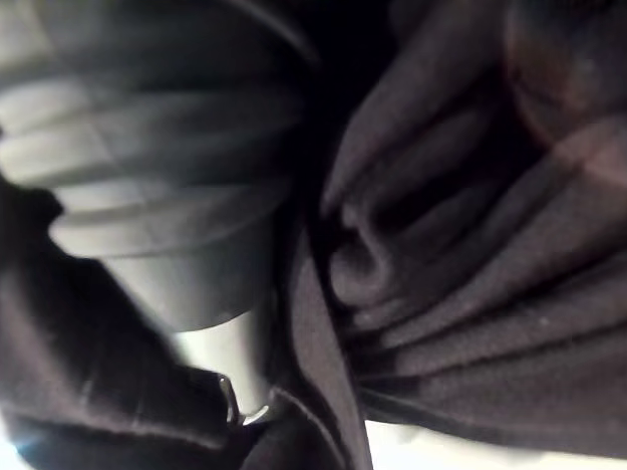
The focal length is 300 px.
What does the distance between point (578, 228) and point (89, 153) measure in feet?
0.38

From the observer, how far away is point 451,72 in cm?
7.4

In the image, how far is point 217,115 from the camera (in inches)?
2.75

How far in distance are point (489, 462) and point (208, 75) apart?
120mm

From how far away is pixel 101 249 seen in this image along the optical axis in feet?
0.25

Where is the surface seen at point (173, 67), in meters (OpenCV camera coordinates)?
(-0.031, -0.036, 0.067)

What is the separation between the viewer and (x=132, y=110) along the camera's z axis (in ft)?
0.22

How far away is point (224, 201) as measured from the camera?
69 mm

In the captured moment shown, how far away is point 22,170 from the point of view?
0.07 meters

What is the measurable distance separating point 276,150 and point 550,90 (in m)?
0.06

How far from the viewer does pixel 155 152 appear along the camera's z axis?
0.233 ft

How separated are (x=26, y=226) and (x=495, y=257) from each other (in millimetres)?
102

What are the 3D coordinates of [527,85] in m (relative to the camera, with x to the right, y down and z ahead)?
(0.049, -0.034, 0.072)

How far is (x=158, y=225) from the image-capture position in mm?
75

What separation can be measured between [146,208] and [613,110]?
0.11 meters

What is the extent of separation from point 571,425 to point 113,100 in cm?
13.2

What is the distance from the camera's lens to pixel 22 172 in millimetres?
69

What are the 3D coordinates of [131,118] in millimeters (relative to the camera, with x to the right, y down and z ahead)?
(-41, -26, 68)
